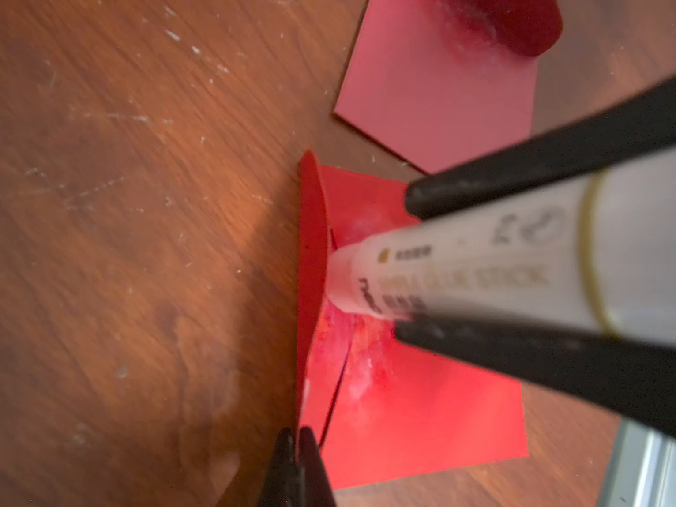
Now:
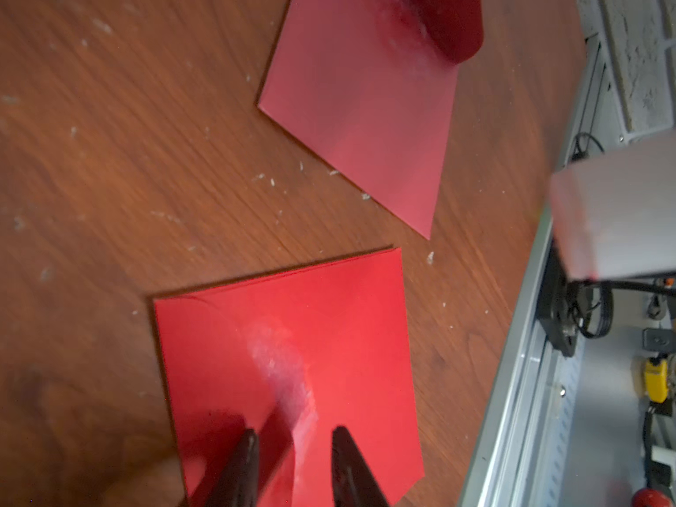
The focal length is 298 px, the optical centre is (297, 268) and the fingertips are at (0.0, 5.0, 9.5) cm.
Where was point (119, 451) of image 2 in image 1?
[224, 382]
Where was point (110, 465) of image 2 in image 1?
[218, 392]
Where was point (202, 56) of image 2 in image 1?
[290, 80]
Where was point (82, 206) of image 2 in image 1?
[206, 190]
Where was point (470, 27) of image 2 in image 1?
[546, 20]
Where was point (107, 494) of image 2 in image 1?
[213, 413]
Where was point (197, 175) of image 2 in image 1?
[285, 168]
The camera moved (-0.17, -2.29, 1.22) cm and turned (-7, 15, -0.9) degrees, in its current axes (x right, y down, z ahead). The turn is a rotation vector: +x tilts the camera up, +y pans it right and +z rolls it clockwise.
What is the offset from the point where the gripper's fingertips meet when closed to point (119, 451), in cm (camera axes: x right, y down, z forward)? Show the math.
In image 1: (224, 382)
Lens distortion: small
Without the rotation = (224, 382) rotated by (7, -15, 0.9) degrees = (137, 350)
Disparity in y = 350 − 451 = -101 px
Pixels from centre = 350 − 268 = 82 px
Depth = (focal length × move down − pixels from centre × move ahead) / disparity = (298 × (-2.29) − 82 × 1.22) / (-101) = (-682.42 − 100.04) / (-101) = -782.46 / (-101) = 7.7 cm
Right of the camera ≈ -4.6 cm
Down from the camera ≈ 4.4 cm
From the fingertips = (right, down, depth) − fingertips = (-4.6, 4.4, 7.7) − (0.0, 5.0, 9.5) = (-4.6, -0.6, -1.8) cm
Would the fingertips close on that exact spot? maybe
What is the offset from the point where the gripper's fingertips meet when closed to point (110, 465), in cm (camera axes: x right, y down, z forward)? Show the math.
In image 1: (218, 392)
Lens distortion: small
Without the rotation = (218, 392) rotated by (7, -15, 0.9) degrees = (130, 360)
Disparity in y = 360 − 465 = -105 px
Pixels from centre = 360 − 268 = 92 px
Depth = (focal length × move down − pixels from centre × move ahead) / disparity = (298 × (-2.29) − 92 × 1.22) / (-105) = (-682.42 − 112.24) / (-105) = -794.66 / (-105) = 7.6 cm
Right of the camera ≈ -4.7 cm
Down from the camera ≈ 4.7 cm
From the fingertips = (right, down, depth) − fingertips = (-4.7, 4.7, 7.6) − (0.0, 5.0, 9.5) = (-4.7, -0.3, -1.9) cm
Would the fingertips close on that exact spot? maybe
